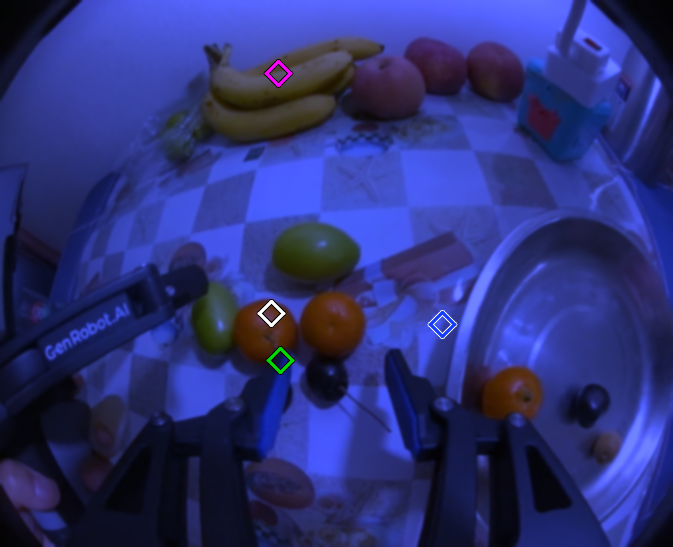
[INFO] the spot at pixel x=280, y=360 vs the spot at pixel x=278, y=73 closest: The spot at pixel x=280, y=360
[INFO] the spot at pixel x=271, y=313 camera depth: 14.2 centimetres
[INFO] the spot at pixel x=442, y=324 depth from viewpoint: 14.7 centimetres
